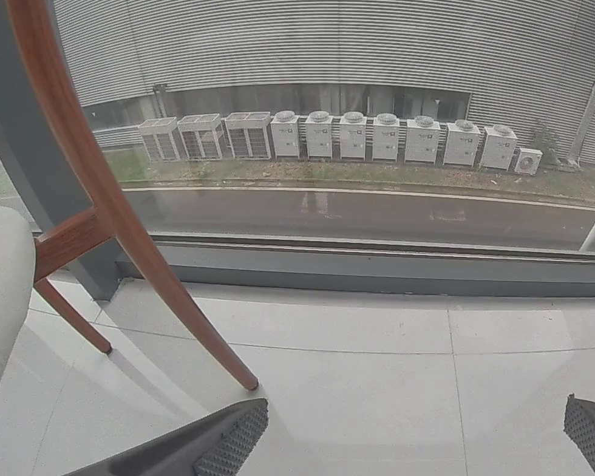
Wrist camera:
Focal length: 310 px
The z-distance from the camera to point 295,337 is 586 millimeters.
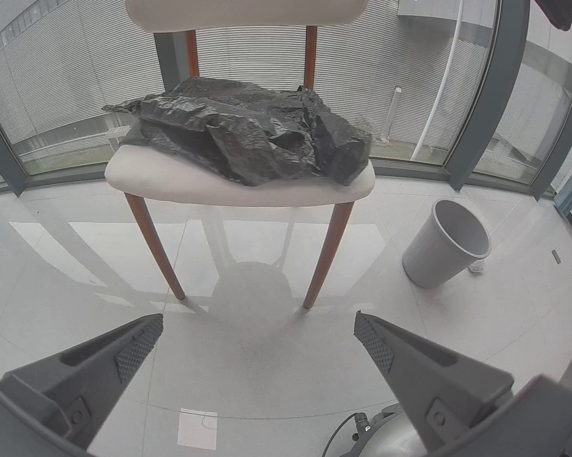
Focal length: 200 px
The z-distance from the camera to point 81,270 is 495 millimeters.
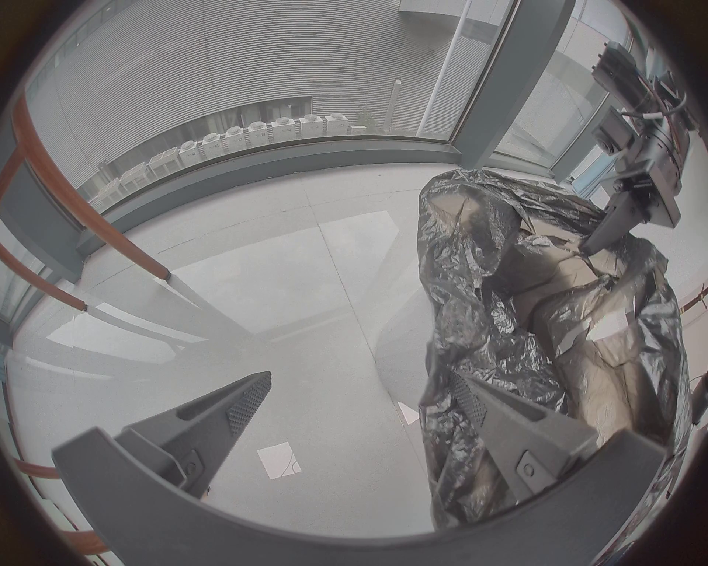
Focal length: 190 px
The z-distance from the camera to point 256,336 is 293 millimeters.
